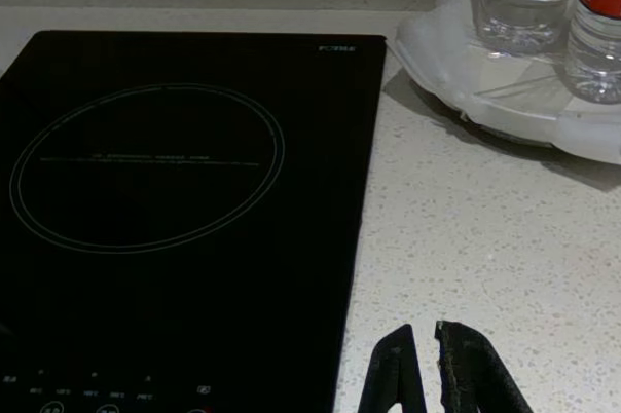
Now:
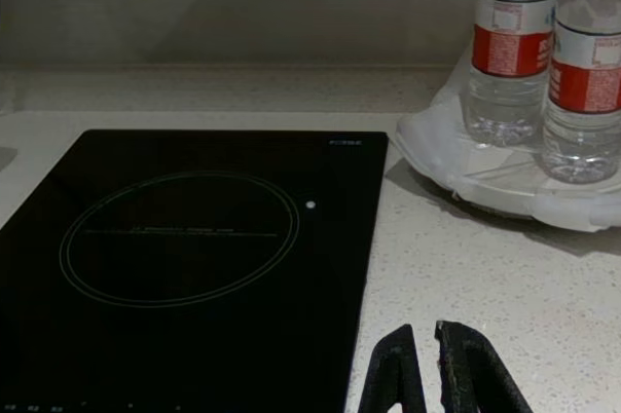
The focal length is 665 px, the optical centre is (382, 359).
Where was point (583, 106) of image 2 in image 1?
[619, 10]
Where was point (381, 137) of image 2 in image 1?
[379, 42]
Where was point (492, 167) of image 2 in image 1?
[508, 83]
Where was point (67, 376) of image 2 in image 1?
[21, 338]
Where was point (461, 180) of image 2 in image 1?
[471, 99]
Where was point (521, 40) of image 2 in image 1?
out of view
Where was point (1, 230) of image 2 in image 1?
out of view
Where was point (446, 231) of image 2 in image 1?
[453, 159]
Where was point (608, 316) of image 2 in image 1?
out of view
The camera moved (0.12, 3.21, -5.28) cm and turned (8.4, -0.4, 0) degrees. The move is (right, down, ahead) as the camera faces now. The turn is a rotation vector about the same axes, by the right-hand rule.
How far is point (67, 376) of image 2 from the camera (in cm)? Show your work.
In image 1: (21, 338)
Lens distortion: small
Without the rotation = (21, 338) rotated by (-8.4, 0.4, 0) degrees = (25, 436)
Disparity in y = 436 - 376 = 60 px
Pixels from centre = 436 - 359 = 77 px
Depth = (focal length × move down - pixels from centre × move ahead) / disparity = (665 × 3.21 - 77 × (-5.28)) / 60 = (2134.65 - (-406.56)) / 60 = 2541.21 / 60 = 42.4 cm
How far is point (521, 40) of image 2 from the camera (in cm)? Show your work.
In image 1: out of view, so can't triangulate
Estimated depth ≈ 51.0 cm
